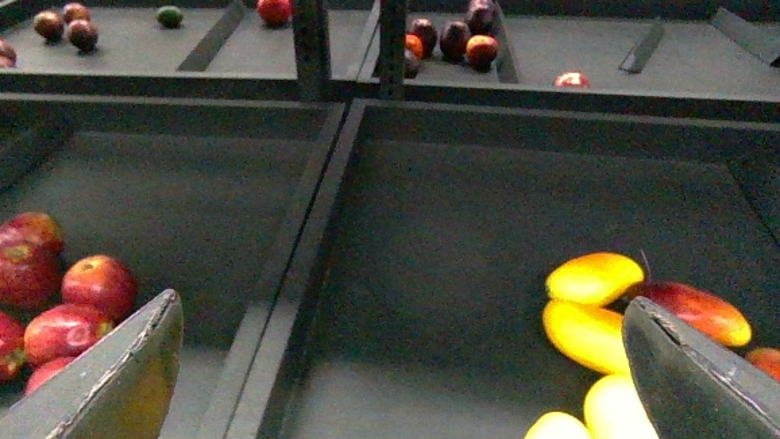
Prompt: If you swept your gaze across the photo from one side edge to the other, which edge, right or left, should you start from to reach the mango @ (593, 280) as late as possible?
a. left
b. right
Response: a

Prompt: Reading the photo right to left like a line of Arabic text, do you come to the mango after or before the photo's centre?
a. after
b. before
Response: b

